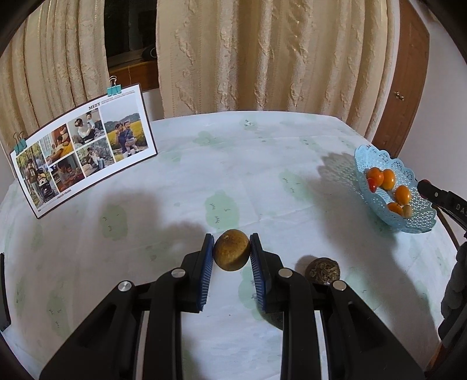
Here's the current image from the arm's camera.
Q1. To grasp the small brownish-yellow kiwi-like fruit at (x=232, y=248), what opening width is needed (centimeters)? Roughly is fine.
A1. roughly 3cm

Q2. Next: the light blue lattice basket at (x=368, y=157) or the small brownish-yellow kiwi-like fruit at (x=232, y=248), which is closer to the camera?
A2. the small brownish-yellow kiwi-like fruit

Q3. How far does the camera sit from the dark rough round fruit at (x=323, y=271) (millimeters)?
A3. roughly 151mm

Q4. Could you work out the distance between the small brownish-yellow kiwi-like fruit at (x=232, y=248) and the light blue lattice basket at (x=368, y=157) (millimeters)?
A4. roughly 351mm

